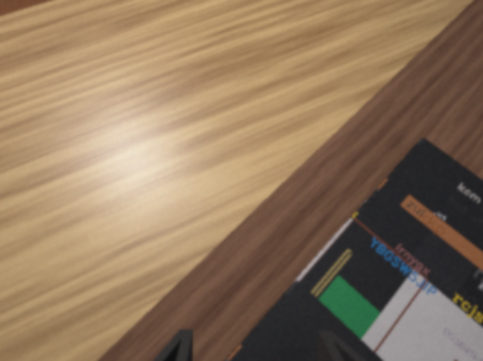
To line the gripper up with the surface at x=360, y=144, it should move 7 centimeters right and 7 centimeters up.
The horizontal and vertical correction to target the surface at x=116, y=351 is 6 centimeters left and 2 centimeters down.
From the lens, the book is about 16 centimeters away.
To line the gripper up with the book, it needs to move 8 centimeters right.
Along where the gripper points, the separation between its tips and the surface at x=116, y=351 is 3 centimeters.
